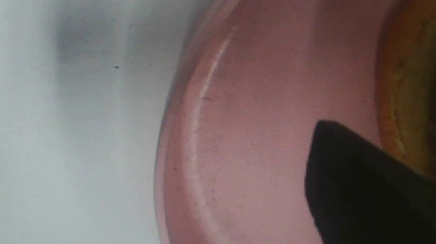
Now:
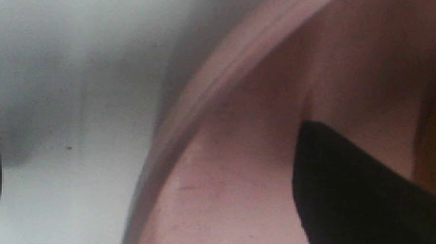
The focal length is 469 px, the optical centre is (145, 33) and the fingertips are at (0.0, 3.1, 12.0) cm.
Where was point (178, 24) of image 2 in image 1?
out of view
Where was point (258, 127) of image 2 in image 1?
[258, 48]
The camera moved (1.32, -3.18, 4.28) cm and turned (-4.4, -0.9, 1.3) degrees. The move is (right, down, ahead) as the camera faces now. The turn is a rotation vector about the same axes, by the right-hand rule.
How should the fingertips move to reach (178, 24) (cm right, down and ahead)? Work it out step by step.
Match in image 1: out of view, so can't triangulate
Depth ≈ 11.9 cm
Right of the camera = (x − centre x) × depth ÷ focal length = (178 − 145) × 11.9 ÷ 469 = 0.8 cm
Down from the camera = (y − centre y) × depth ÷ focal length = (24 − 33) × 11.9 ÷ 469 = -0.2 cm
From the fingertips = (right, down, depth) − fingertips = (0.8, -0.2, 11.9) − (0.0, 3.1, 12.0) = (0.8, -3.3, -0.1) cm
If I closed now, would that point be between the fingertips? no
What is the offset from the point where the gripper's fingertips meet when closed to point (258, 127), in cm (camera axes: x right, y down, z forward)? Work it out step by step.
Match in image 1: (258, 48)
Lens distortion: small
Corrected for the turn = (258, 48) rotated by (4.4, 0.9, -1.3) degrees = (266, 9)
Disparity in y = 9 − 127 = -118 px
Pixels from centre = 9 − 33 = -24 px
Depth = (focal length × move down − pixels from centre × move ahead) ÷ disparity = (469 × (-3.18) − (-24) × 4.28) ÷ (-118) = (-1491.42 − (-102.72)) ÷ (-118) = -1388.7 ÷ (-118) = 11.8 cm
Right of the camera = (x − centre x) × depth ÷ focal length = (258 − 145) × 11.8 ÷ 469 = 2.8 cm
Down from the camera = (y − centre y) × depth ÷ focal length = (127 − 33) × 11.8 ÷ 469 = 2.4 cm
From the fingertips = (right, down, depth) − fingertips = (2.8, 2.4, 11.8) − (0.0, 3.1, 12.0) = (2.8, -0.7, -0.2) cm
If I closed now, would that point be between the fingertips? maybe
